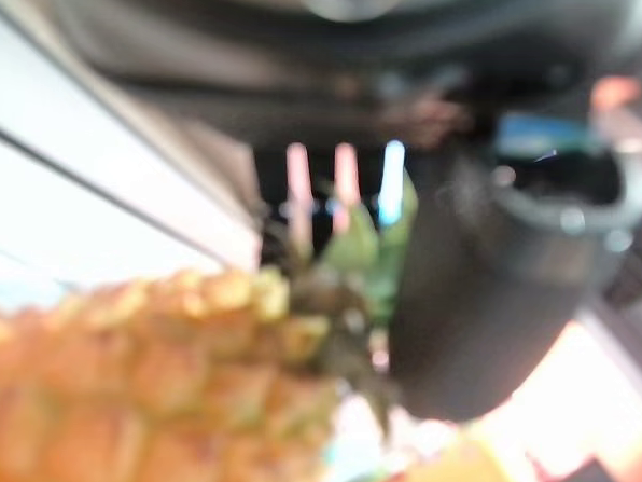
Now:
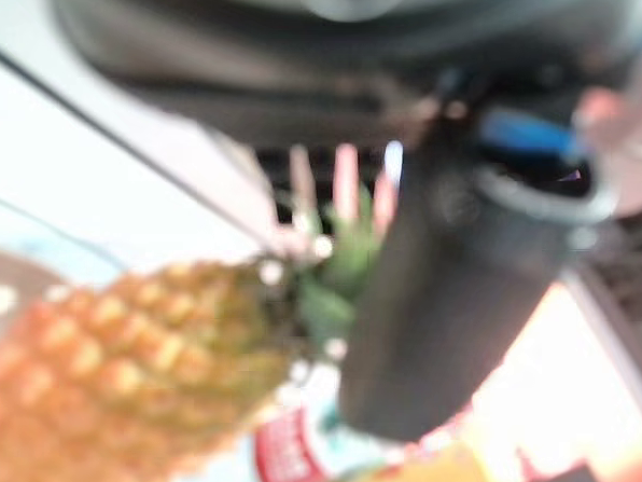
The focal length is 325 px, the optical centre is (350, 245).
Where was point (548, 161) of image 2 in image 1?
on the gripper
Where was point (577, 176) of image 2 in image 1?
on the gripper
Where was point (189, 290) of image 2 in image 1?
moved
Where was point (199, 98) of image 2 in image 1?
on the gripper
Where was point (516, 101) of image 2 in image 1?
on the gripper
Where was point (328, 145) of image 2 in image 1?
on the gripper
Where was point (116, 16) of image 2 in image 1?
on the gripper
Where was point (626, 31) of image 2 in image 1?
on the gripper
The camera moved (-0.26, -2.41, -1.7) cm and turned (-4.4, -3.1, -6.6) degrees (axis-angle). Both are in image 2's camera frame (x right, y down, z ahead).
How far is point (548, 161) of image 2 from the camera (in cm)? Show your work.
In image 1: it moves with the camera, so can't triangulate
Depth by eye ≈ 5.5 cm
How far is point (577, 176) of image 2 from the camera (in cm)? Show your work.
In image 1: it moves with the camera, so can't triangulate
Depth by eye ≈ 5.5 cm
